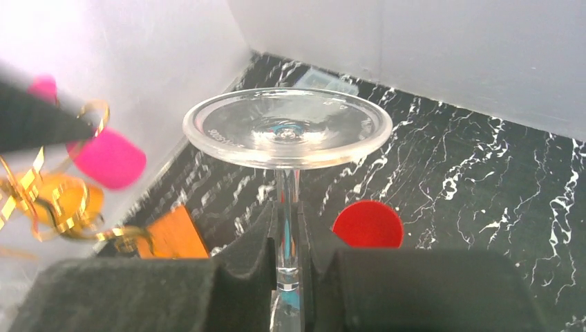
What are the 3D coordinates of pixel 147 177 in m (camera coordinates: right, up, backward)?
(-0.346, -0.020, -0.706)

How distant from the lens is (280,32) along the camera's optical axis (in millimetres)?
733

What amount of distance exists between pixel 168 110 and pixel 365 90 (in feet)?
1.56

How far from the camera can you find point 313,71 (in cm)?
69.1

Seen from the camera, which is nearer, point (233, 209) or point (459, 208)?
point (459, 208)

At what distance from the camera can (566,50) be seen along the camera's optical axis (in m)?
0.42

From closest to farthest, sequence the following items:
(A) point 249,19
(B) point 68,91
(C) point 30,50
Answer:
(C) point 30,50, (B) point 68,91, (A) point 249,19

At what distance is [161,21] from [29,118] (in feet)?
1.97

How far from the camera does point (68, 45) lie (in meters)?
0.52

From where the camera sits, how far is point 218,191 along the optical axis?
2.100 feet

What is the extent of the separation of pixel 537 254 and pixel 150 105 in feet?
2.58

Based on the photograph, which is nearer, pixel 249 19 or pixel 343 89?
pixel 343 89

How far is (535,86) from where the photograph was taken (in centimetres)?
48.7

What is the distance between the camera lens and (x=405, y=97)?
64.2 cm

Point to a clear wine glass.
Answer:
(287, 128)

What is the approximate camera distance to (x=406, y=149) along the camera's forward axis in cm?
58.2

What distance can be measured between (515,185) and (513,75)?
183 mm

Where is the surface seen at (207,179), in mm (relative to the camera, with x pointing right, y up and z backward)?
(-190, -23, -663)
